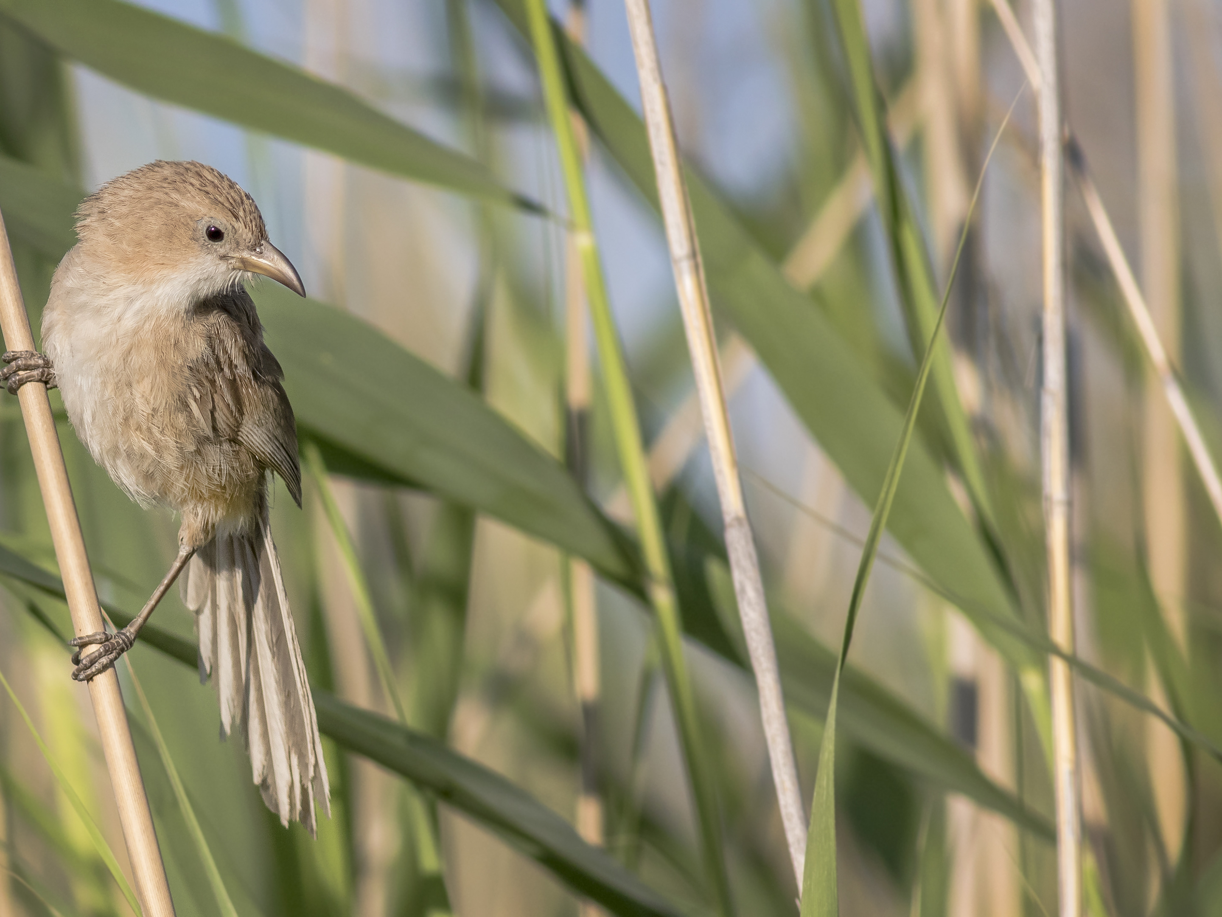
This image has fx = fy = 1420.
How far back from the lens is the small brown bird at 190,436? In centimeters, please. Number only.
37.6
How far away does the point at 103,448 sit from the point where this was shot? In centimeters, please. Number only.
36.3
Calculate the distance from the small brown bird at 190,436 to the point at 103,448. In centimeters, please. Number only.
2.4
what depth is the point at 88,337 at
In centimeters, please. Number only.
35.8
